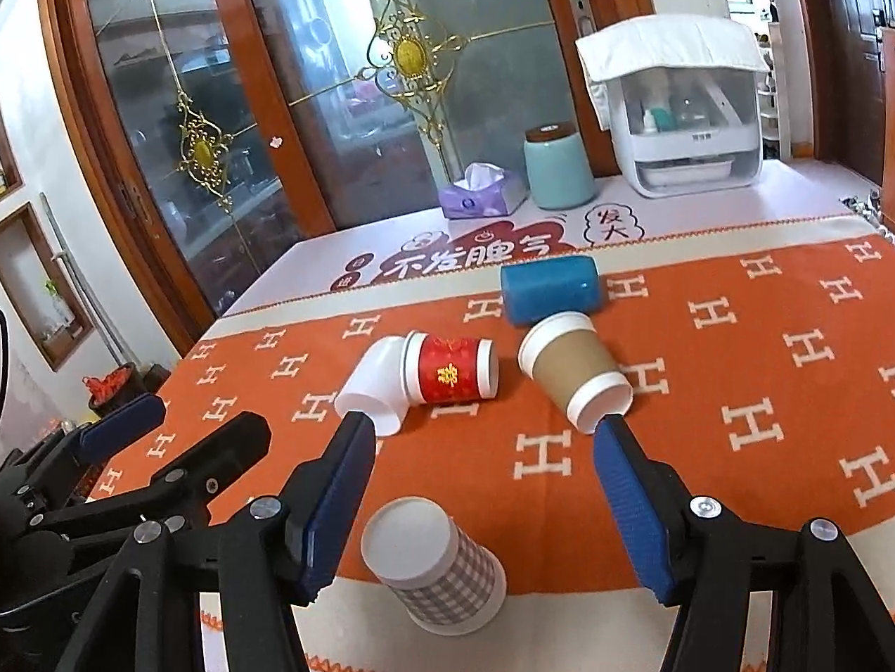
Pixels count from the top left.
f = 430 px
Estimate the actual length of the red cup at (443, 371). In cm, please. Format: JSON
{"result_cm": 8.4}
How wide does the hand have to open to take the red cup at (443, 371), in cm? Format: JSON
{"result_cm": 5.7}
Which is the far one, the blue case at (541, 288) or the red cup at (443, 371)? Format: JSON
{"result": "blue case"}
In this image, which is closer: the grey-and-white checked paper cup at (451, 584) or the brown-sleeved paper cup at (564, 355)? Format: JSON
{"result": "grey-and-white checked paper cup"}
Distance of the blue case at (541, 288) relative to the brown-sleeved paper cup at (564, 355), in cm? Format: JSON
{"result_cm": 12.8}
